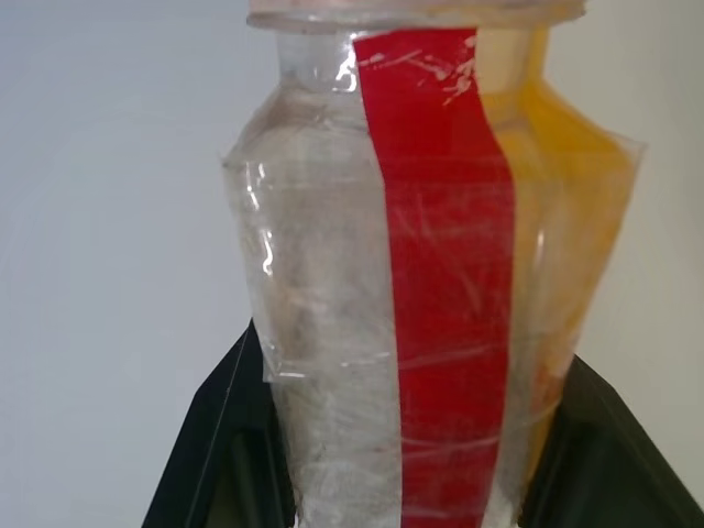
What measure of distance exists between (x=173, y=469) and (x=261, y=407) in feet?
0.046

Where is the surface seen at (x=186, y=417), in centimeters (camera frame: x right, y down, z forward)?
(-2.5, 2.3, 6.5)

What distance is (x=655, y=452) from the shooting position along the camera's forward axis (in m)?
0.063

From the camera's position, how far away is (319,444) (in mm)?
64

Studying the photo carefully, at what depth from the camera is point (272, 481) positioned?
0.068 m

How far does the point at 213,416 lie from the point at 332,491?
0.072 ft

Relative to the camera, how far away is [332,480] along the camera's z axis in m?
0.067

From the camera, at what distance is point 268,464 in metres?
0.067

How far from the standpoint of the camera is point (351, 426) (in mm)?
62

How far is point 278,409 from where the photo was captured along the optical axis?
0.066m

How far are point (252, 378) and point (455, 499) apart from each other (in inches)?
1.38

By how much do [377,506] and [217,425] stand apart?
0.090ft

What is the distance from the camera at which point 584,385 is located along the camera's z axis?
0.069 meters

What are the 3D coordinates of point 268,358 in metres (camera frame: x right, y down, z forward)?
(-0.013, 0.014, 0.065)

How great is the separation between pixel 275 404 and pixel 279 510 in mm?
21

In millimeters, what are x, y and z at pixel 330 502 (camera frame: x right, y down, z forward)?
(-4, 38, 69)

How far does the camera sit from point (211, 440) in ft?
0.203
